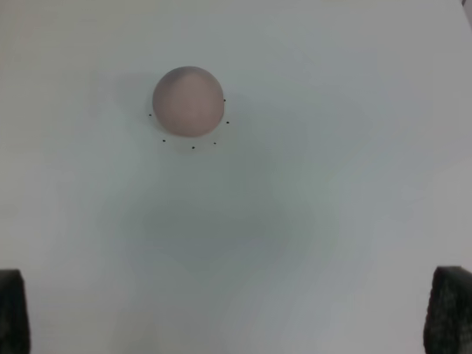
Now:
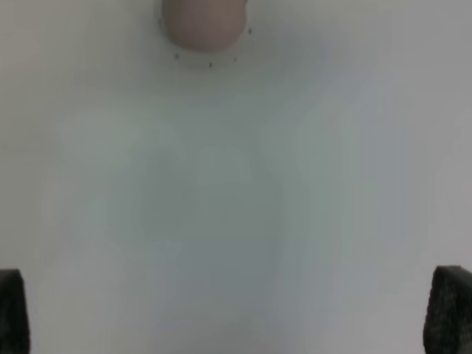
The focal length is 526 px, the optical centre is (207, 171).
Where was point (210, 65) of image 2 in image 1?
[194, 147]
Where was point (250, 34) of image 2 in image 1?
[228, 124]
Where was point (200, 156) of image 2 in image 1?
[185, 218]
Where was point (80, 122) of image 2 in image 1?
[76, 192]
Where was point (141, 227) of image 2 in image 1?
[129, 280]
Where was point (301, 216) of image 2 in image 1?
[279, 268]
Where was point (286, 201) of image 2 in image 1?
[265, 255]
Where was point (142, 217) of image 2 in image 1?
[130, 271]
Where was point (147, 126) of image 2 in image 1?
[137, 195]
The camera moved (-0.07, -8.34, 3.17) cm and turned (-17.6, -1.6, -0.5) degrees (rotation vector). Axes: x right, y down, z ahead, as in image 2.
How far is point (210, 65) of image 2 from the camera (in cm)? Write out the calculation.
Same point in image 1: (194, 147)
Lens distortion: small
Without the rotation = (194, 147) rotated by (17.6, 1.6, 0.5) degrees = (209, -23)
Shift in y = -23 - 65 = -88 px
Pixels from centre = -23 - 171 = -194 px
Depth = (focal length × move down - pixels from centre × move ahead) / shift = (526 × (-8.34) - (-194) × 3.17) / (-88) = (-4386.84 - (-614.98)) / (-88) = -3771.86 / (-88) = 42.9 cm
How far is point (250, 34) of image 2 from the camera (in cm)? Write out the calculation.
Same point in image 1: (228, 124)
Lens distortion: small
Without the rotation = (228, 124) rotated by (17.6, 1.6, 0.5) degrees = (246, -49)
Shift in y = -49 - 34 = -83 px
Pixels from centre = -49 - 171 = -220 px
Depth = (focal length × move down - pixels from centre × move ahead) / shift = (526 × (-8.34) - (-220) × 3.17) / (-83) = (-4386.84 - (-697.4)) / (-83) = -3689.44 / (-83) = 44.5 cm
